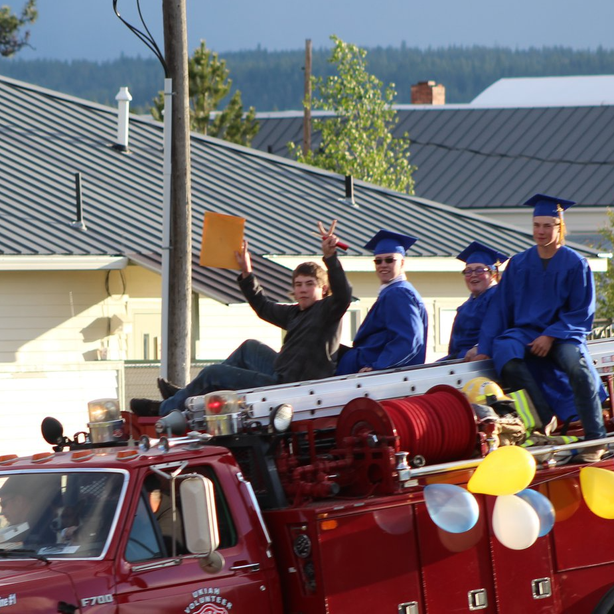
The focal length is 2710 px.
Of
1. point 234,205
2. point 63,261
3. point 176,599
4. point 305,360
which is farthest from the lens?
point 234,205

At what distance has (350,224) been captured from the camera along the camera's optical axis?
43.8 meters

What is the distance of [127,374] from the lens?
3526 centimetres

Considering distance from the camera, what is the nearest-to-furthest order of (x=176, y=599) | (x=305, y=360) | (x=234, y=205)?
1. (x=176, y=599)
2. (x=305, y=360)
3. (x=234, y=205)

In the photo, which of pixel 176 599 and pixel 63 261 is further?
pixel 63 261

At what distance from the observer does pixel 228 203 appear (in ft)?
141

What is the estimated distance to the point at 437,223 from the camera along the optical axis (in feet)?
151

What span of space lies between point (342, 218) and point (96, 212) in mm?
5783

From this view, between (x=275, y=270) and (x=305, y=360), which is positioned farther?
(x=275, y=270)

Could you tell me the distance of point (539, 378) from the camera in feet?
55.7

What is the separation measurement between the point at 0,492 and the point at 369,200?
3348 centimetres

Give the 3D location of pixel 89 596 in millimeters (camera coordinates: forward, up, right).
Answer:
(12367, -1320, -990)

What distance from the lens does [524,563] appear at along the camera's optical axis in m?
14.7

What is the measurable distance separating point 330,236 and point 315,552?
4.01 metres

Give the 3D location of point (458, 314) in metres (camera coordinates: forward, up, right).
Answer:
(19.96, -0.06, 1.11)

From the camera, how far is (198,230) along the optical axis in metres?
39.3

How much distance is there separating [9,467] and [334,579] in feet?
5.91

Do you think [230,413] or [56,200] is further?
[56,200]

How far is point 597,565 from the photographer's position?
15.3 m

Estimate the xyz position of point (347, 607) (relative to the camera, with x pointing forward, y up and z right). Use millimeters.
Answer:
(13405, -1484, 200)

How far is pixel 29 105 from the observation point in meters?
45.7

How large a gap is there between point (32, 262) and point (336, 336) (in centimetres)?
1856

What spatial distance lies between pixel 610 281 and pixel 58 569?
38.2m
